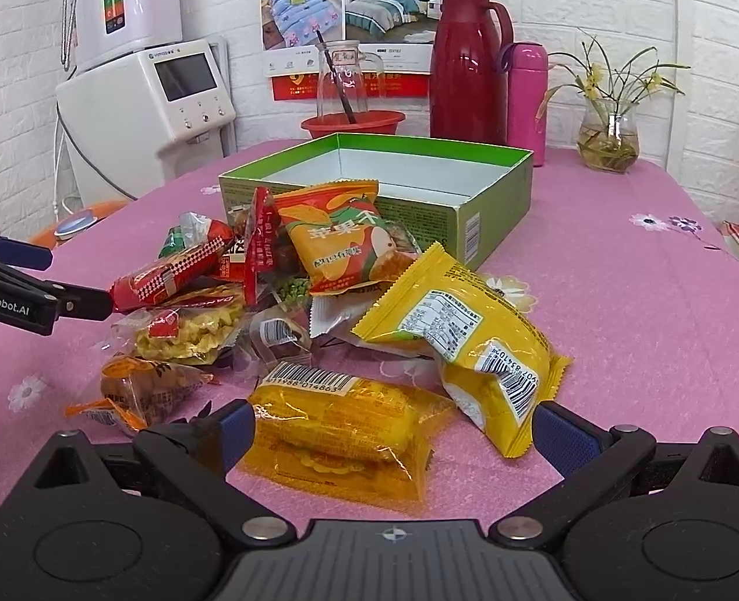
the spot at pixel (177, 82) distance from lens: 0.789 m
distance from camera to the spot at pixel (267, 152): 0.850 m
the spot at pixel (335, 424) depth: 0.187 m
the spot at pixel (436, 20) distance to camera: 0.676 m
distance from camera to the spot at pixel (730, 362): 0.227 m
